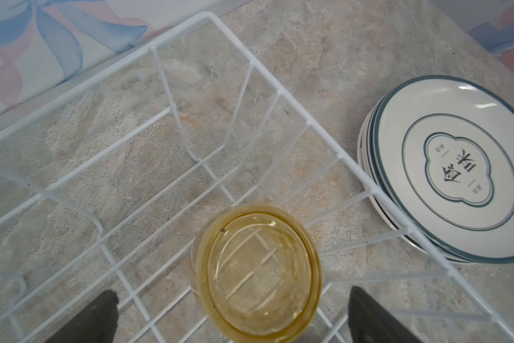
Which way, and how far, should the hand shift sideways to be centered on the top plate @ (465, 167)? -> Right by 24.7 centimeters
Along the approach direction, how far is the top plate @ (465, 167) past the fingertips? -> 14.5 centimeters
How much approach distance remains between the fingertips and the dish rack @ (239, 147)? -> 17.8 centimeters
The gripper needs to line up with the dish rack @ (239, 147); what side-to-side move does that take? -> Right by 1.5 centimeters
